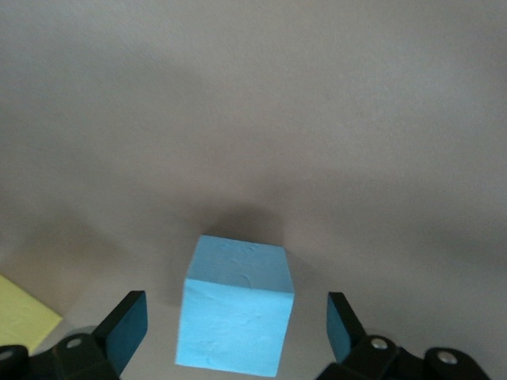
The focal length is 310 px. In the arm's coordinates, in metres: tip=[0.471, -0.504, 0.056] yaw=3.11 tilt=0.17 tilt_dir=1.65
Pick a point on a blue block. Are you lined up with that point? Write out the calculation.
Blue block: pixel (238, 292)
Going straight down, the gripper lands at: (237, 305)
Gap right in the picture ≈ 0.001 m
Gap up in the picture ≈ 0.008 m
Picture right, in the arm's axes = (cos(yaw), sin(yaw)) = (cos(3.11), sin(3.11)) = (-1.000, 0.032)
Picture up, in the arm's axes = (-sin(yaw), cos(yaw)) = (-0.032, -1.000)
Move = gap right × picture right + gap up × picture up = 0.001 × (-1.000, 0.032) + 0.008 × (-0.032, -1.000) = (-0.001, -0.008) m
Goal = tip + move = (0.471, -0.504) + (-0.001, -0.008) = (0.470, -0.512) m
Length of the move = √((-0.001)² + (-0.008)²) = 0.008 m
Lined up (within 0.02 m)? 0.008 < 0.02, so yes
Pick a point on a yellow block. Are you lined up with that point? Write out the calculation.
Yellow block: pixel (27, 321)
Going straight down, the gripper lands at: (237, 305)
Gap right in the picture ≈ -0.155 m
Gap up in the picture ≈ -0.040 m
Picture right, in the arm's axes = (cos(yaw), sin(yaw)) = (cos(3.11), sin(3.11)) = (-1.000, 0.032)
Picture up, in the arm's axes = (-sin(yaw), cos(yaw)) = (-0.032, -1.000)
Move = gap right × picture right + gap up × picture up = -0.155 × (-1.000, 0.032) + (-0.040) × (-0.032, -1.000) = (0.156, 0.035) m
Goal = tip + move = (0.471, -0.504) + (0.156, 0.035) = (0.627, -0.469) m
Length of the move = √(0.156² + 0.035²) = 0.160 m
Lined up (within 0.02 m)? 0.160 ≥ 0.02, so no
